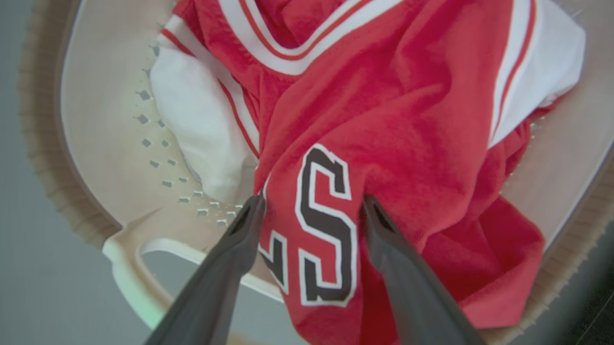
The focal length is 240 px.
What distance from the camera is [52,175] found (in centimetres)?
9.0

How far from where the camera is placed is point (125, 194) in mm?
107

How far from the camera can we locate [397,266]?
7.2 cm

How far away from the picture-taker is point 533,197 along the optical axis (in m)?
0.111

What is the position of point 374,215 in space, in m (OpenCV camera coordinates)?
(0.026, 0.013, 0.089)

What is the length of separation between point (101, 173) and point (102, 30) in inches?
2.65

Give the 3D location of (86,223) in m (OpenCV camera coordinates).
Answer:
(-0.090, 0.017, 0.092)

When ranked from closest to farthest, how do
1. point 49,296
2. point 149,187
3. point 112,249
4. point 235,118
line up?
point 112,249 → point 149,187 → point 235,118 → point 49,296

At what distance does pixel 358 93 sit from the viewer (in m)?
0.112

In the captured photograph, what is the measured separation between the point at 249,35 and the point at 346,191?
0.112 m

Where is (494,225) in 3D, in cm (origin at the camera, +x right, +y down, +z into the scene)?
(9.1, 2.1, 11.1)

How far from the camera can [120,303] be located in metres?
0.256

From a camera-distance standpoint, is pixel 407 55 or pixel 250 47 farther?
pixel 250 47

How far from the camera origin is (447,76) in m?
0.097

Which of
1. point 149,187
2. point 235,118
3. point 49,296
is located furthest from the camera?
point 49,296

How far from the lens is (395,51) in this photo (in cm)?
10.8

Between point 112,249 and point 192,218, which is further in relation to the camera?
point 192,218

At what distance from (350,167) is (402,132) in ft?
0.090

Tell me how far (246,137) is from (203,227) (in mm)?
66

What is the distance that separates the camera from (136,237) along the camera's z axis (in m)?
0.096

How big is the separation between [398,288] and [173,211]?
10.9 centimetres

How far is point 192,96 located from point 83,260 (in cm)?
24.5
